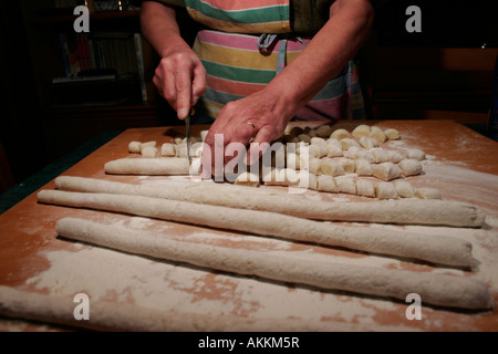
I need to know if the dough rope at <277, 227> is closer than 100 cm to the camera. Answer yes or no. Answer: yes
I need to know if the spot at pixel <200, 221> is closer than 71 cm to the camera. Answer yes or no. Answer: yes
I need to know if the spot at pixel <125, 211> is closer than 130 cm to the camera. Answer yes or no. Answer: yes
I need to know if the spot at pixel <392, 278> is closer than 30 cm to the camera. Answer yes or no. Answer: no
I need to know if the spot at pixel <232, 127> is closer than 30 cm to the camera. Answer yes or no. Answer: no
